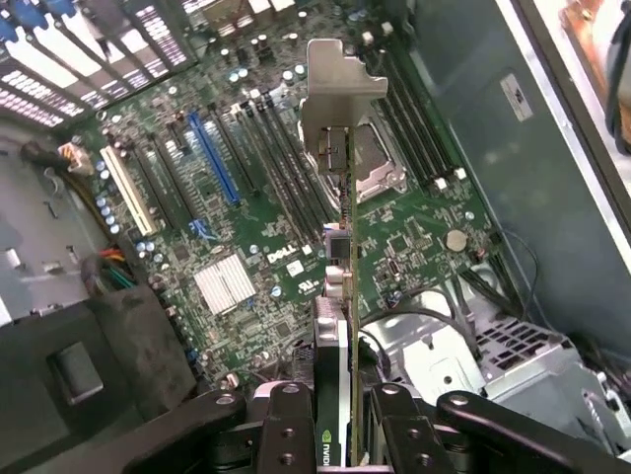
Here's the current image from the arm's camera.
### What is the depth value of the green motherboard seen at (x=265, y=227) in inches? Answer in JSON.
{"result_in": 14.2}

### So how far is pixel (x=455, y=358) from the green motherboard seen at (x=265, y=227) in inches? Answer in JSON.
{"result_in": 7.7}

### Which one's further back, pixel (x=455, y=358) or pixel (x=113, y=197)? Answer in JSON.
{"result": "pixel (x=113, y=197)"}

